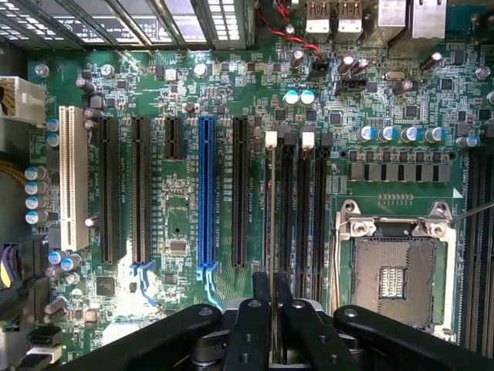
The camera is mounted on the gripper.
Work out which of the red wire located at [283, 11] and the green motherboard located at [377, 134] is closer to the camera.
the red wire
